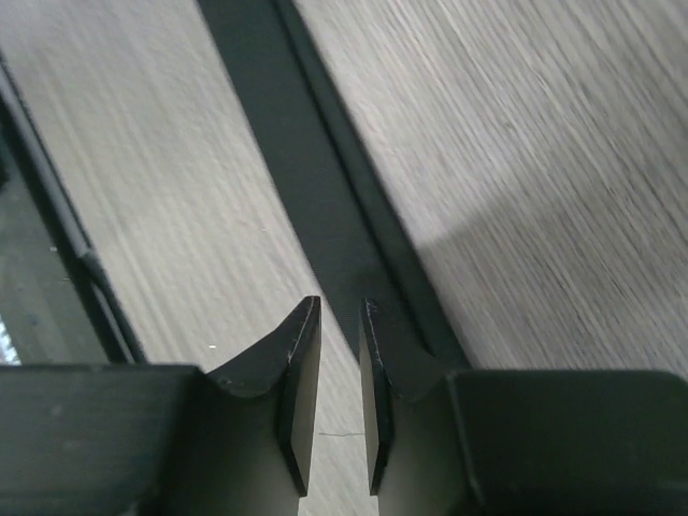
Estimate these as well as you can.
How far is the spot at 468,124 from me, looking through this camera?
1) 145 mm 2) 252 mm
1
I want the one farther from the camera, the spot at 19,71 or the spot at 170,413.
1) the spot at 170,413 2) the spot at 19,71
2
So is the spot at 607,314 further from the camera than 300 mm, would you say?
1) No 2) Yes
1
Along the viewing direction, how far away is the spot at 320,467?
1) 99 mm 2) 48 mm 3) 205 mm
3
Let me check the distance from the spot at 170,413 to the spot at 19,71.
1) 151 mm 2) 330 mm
2
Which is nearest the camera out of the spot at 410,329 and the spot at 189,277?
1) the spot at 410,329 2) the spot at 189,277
1
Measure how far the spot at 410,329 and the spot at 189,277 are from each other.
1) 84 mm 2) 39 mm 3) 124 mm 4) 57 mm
3
